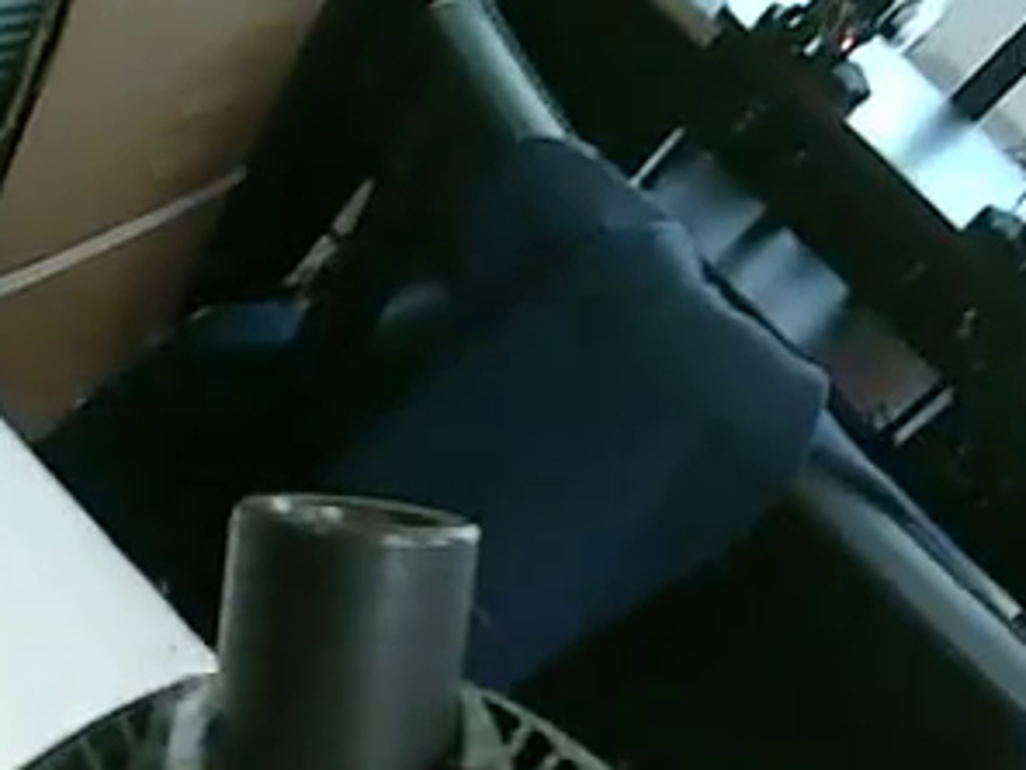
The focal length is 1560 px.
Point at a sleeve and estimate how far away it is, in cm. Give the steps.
Location: (344, 584)
Edge pixels: (173, 737), (459, 761)
Span in the image = √((459 − 173)² + (761 − 737)²) = 287 px
True span ≈ 2.3 cm
Depth = focal length × true span ÷ span in the image = 1560 × 2.3 ÷ 287 = 12.5 cm
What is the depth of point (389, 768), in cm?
12.3
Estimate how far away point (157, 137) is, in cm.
160.1
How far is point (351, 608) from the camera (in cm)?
12.0
